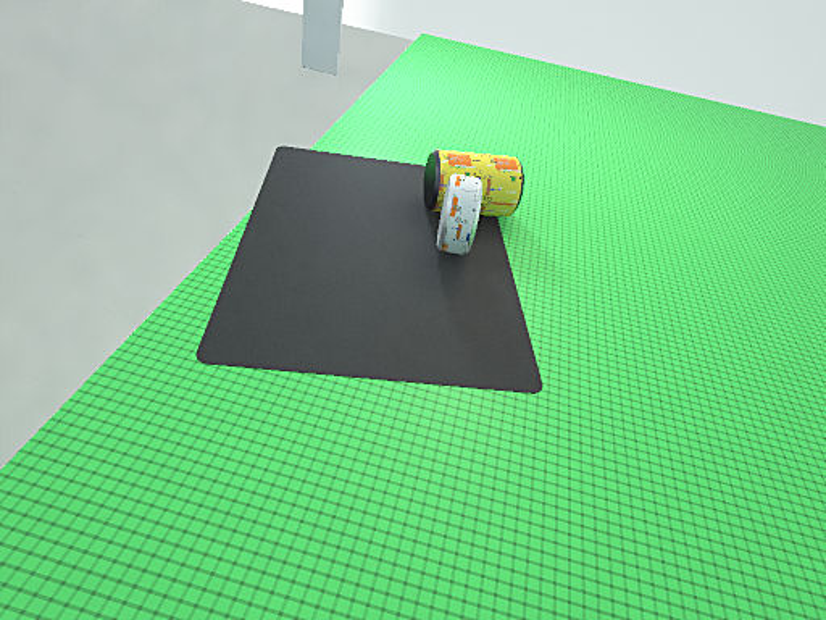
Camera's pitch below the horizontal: 39°
